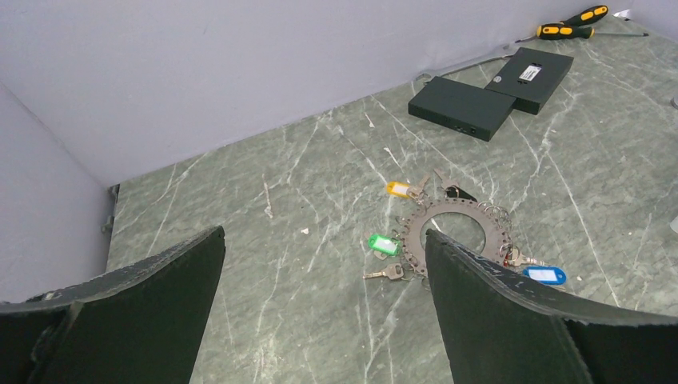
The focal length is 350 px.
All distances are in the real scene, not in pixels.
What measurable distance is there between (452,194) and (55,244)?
1.969 feet

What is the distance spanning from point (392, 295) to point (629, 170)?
39.2 centimetres

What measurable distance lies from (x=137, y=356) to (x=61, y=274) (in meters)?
0.553

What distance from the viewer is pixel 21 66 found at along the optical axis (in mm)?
511

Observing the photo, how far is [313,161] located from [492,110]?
32.2cm

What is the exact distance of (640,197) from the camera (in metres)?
0.463

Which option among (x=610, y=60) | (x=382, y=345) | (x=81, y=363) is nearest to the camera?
(x=81, y=363)

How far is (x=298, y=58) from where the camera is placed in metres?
0.626

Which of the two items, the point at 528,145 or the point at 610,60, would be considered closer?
the point at 528,145

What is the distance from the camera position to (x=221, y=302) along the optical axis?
1.563ft

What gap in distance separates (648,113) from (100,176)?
3.228 ft

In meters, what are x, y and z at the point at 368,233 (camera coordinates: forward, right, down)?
(0.505, 0.045, 0.057)

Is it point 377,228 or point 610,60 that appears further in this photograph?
point 610,60

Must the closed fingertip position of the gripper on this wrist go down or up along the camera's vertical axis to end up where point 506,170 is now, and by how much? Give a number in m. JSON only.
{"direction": "up", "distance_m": 0.055}

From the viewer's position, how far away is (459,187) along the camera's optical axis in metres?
0.526

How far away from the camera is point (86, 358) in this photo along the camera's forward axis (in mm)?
68

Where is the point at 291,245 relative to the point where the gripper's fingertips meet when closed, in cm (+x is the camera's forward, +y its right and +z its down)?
(36.6, -6.4, 5.8)

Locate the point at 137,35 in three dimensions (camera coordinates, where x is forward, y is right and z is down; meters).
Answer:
(0.527, -0.310, -0.245)

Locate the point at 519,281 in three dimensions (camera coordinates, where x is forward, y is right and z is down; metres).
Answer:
(0.089, 0.047, 0.023)

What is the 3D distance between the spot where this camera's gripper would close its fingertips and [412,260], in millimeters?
339

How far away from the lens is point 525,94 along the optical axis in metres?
0.596

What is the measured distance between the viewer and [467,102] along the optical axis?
61.0 centimetres

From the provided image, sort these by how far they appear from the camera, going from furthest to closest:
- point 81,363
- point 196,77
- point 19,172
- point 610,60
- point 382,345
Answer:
point 610,60
point 196,77
point 19,172
point 382,345
point 81,363

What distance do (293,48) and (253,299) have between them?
42.8 cm

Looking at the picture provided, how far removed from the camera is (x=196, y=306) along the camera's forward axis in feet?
0.390

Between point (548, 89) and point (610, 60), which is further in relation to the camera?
point (610, 60)

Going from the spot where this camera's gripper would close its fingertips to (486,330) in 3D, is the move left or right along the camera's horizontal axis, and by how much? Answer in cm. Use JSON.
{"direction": "right", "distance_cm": 4.4}
